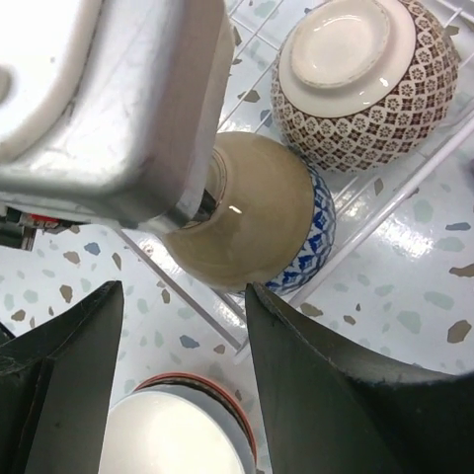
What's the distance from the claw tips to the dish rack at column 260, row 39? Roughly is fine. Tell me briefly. The gap is 29 cm.
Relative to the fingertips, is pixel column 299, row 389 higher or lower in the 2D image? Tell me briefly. Pixel column 299, row 389 is lower in the 2D image.
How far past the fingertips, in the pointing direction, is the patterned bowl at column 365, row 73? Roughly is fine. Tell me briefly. 12 cm or so.
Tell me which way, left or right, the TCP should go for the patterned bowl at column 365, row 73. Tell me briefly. It's right for the patterned bowl at column 365, row 73.
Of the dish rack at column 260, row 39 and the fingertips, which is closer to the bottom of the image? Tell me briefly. The fingertips are nearer the bottom of the image than the dish rack at column 260, row 39.
